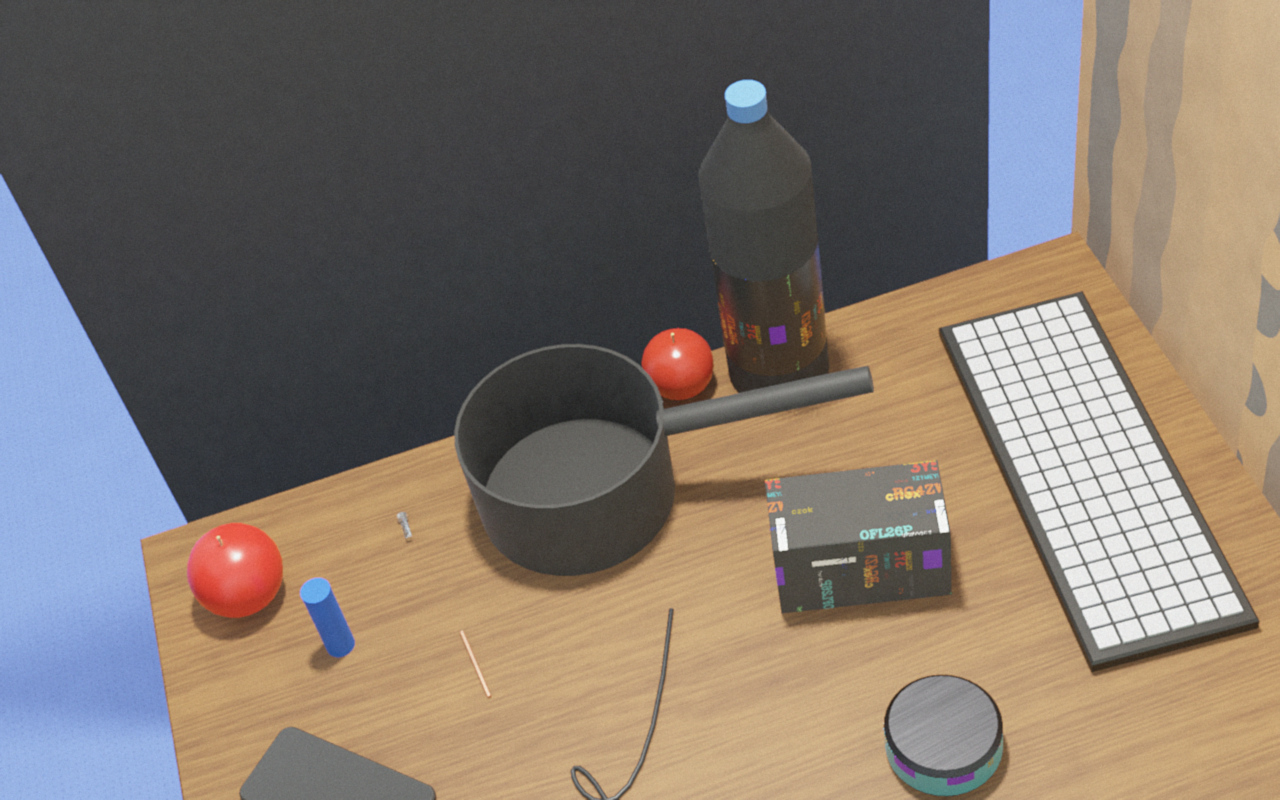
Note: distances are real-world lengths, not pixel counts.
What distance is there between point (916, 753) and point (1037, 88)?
5.660ft

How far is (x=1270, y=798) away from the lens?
51.38 inches

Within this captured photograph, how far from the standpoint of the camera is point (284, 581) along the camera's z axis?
1.55m

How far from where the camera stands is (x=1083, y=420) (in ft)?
5.00

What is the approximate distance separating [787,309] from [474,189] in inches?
14.99

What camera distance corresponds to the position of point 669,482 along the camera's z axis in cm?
152.4

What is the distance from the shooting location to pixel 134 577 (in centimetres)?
246.1

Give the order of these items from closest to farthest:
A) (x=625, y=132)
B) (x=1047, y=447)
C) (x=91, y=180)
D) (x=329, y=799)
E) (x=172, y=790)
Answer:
(x=329, y=799) → (x=1047, y=447) → (x=91, y=180) → (x=625, y=132) → (x=172, y=790)

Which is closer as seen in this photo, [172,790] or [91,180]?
[91,180]

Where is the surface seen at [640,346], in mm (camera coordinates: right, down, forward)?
(1, -56, 1965)

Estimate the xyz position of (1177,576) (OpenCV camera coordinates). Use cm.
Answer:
(40.7, 13.4, 141.3)

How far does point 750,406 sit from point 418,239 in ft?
1.48

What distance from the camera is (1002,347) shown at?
5.197 ft

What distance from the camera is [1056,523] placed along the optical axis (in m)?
1.46

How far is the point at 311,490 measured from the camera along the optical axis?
1.61m

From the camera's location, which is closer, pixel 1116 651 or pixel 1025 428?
pixel 1116 651

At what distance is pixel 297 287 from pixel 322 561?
12.72 inches
